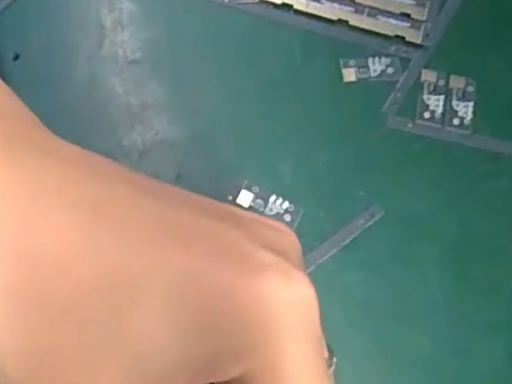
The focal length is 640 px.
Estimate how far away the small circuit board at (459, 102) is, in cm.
27.2
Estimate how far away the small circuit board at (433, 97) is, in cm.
27.2
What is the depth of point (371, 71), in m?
0.274
